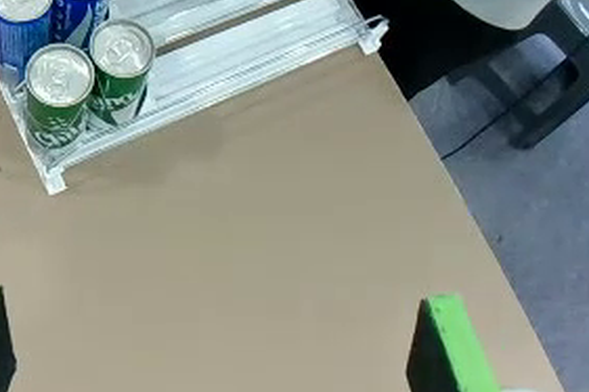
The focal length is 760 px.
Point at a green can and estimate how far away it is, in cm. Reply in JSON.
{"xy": [122, 45], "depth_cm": 58.2}
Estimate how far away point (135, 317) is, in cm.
64.1
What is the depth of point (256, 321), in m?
0.659
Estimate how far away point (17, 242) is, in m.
0.647
